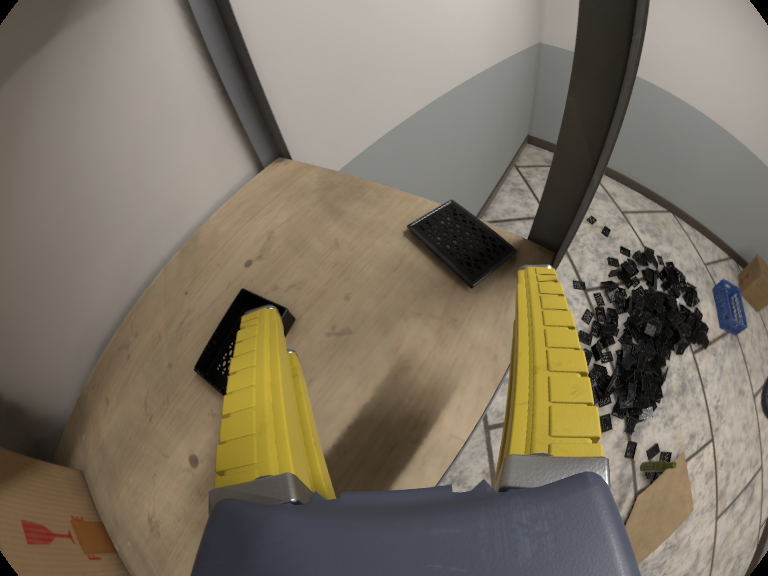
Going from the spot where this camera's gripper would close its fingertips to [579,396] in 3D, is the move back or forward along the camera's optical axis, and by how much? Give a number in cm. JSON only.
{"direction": "back", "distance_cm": 8.9}

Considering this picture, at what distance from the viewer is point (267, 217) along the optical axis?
33.7cm

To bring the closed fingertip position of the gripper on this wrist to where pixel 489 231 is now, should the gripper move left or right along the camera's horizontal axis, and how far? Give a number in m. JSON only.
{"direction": "right", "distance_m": 0.096}

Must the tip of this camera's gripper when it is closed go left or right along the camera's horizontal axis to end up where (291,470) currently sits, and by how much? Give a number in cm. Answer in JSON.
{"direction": "left", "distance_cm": 3.1}

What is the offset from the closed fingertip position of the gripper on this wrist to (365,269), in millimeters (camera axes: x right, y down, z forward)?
(-26, -35, 122)

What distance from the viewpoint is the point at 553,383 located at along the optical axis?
0.06 m

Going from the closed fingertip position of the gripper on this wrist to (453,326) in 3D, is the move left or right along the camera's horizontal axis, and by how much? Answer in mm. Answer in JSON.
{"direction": "right", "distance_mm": 49}

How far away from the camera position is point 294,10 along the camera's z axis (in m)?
0.29

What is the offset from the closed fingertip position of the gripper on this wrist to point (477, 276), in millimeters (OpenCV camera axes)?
(74, -27, 91)

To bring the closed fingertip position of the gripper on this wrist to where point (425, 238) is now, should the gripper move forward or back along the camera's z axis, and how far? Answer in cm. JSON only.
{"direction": "forward", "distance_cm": 12.1}

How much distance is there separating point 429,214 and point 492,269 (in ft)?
0.30

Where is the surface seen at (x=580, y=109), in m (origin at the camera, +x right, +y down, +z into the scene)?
(0.136, -0.123, 0.132)

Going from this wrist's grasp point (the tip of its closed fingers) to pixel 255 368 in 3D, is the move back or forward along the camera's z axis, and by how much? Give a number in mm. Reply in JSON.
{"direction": "back", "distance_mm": 52}

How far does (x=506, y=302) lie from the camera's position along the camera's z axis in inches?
8.95

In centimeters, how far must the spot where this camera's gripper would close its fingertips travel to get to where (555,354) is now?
8.6

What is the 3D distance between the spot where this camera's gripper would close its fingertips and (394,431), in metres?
0.10

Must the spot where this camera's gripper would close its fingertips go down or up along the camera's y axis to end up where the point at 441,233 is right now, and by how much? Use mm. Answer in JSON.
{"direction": "up", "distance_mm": 71}

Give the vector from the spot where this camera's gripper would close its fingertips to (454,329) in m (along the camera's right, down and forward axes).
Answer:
(0.049, 0.017, 0.077)

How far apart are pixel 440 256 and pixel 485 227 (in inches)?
2.36

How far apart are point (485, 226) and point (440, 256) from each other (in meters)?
0.06
